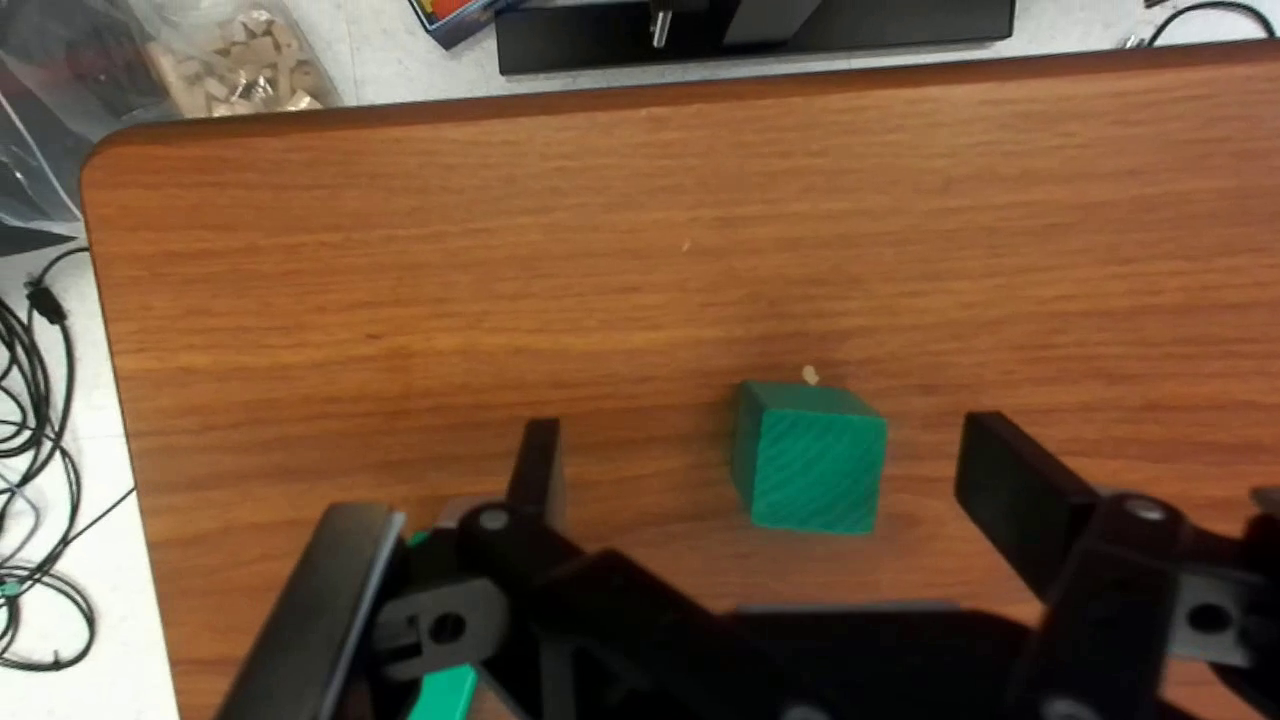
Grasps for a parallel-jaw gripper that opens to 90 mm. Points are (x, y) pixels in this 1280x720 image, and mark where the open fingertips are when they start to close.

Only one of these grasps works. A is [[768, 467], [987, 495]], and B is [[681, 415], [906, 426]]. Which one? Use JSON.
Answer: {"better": "B", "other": "finger_hits_object"}

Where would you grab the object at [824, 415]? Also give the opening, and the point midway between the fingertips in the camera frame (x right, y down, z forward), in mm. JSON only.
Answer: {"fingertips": [[696, 434], [884, 446]], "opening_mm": 51, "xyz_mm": [40, 21, 197]}

